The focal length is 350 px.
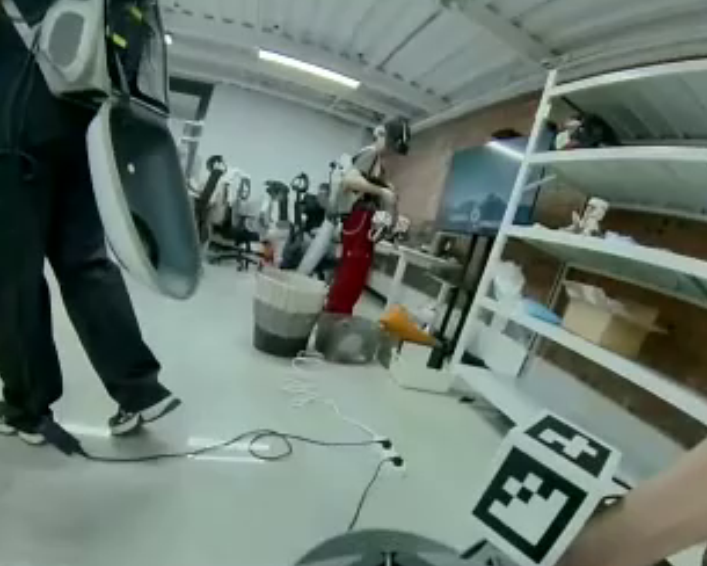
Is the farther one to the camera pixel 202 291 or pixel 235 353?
pixel 202 291

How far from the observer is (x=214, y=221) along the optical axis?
448.2 cm

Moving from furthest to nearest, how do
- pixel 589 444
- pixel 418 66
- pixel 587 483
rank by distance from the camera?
pixel 418 66
pixel 589 444
pixel 587 483

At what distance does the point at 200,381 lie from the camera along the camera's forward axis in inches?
53.97

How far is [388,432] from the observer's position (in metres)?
1.329

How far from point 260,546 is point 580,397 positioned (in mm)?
1944

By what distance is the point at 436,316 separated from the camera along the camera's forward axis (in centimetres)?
280.3

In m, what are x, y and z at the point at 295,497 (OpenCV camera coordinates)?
(-0.170, 0.577, 0.829)

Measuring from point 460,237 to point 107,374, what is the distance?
3.082 m

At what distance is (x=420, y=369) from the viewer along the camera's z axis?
1.941 meters

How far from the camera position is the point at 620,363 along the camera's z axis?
1055 mm

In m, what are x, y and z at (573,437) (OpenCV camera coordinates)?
(0.143, 0.093, 0.184)

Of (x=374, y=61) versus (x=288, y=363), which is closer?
(x=288, y=363)

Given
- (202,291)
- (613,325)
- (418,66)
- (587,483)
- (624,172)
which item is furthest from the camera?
(418,66)

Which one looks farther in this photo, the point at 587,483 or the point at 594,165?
the point at 594,165

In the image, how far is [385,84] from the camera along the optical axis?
14.925 feet

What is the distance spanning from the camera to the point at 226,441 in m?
1.008

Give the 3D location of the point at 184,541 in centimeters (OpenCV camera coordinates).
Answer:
(-39.3, 54.3, 59.3)

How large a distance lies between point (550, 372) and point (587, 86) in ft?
5.540

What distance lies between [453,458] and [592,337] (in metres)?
0.795

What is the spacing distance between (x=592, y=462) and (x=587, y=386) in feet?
6.876

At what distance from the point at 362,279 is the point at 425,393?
0.858 meters

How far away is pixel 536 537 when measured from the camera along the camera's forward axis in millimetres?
143
